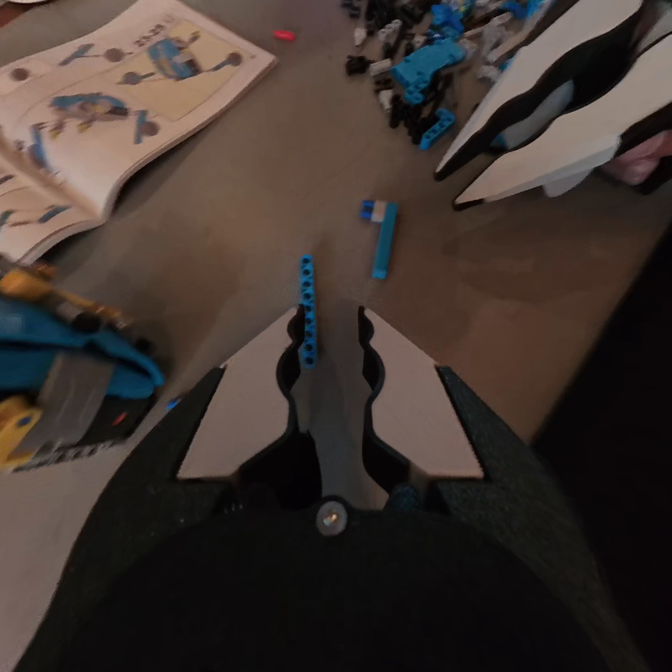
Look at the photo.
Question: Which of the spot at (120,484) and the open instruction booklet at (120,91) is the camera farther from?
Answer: The open instruction booklet at (120,91)

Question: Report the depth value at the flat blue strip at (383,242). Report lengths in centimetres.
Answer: 18.2 centimetres

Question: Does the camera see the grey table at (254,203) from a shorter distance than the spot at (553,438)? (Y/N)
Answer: N

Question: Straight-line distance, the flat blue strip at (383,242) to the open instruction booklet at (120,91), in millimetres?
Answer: 223 millimetres

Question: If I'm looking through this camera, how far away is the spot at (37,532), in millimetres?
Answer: 147 millimetres

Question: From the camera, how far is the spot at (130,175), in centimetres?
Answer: 18.5 centimetres

